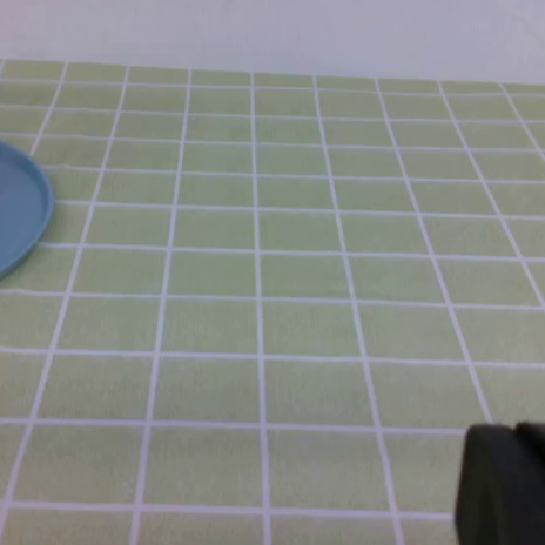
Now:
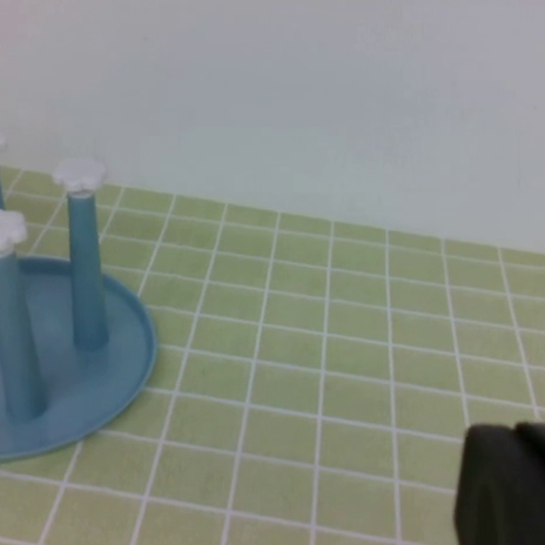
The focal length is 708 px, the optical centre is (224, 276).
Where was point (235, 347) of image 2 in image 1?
[151, 195]
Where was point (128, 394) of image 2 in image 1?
[22, 249]
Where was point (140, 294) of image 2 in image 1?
[32, 155]
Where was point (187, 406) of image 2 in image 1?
[97, 257]
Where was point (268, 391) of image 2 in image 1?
[194, 233]
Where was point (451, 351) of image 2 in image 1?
[399, 177]
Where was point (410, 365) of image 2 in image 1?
[355, 194]
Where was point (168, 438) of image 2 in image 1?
[75, 290]
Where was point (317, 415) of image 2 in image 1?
[254, 249]
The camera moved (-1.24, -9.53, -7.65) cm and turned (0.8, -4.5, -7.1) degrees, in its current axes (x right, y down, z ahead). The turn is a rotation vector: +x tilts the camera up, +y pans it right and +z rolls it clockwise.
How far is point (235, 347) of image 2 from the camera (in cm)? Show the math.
Match in image 1: (151, 195)
Lens distortion: small
With the camera's turn undone = (151, 195) rotated by (-0.8, 4.5, 7.1) degrees = (217, 200)
Shift in y = 200 - 347 = -147 px
Pixels from centre = 200 - 276 = -76 px
Depth = (focal length * move down - pixels from centre * move ahead) / shift = (708 * (-9.53) - (-76) * (-7.65)) / (-147) = (-6747.24 - 581.4) / (-147) = -7328.64 / (-147) = 49.9 cm
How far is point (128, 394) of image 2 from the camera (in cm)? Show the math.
Match in image 1: (22, 249)
Lens distortion: small
With the camera's turn undone = (22, 249) rotated by (-0.8, 4.5, 7.1) degrees = (85, 238)
Shift in y = 238 - 394 = -156 px
Pixels from centre = 238 - 276 = -38 px
Depth = (focal length * move down - pixels from centre * move ahead) / shift = (708 * (-9.53) - (-38) * (-7.65)) / (-156) = (-6747.24 - 290.7) / (-156) = -7037.94 / (-156) = 45.1 cm
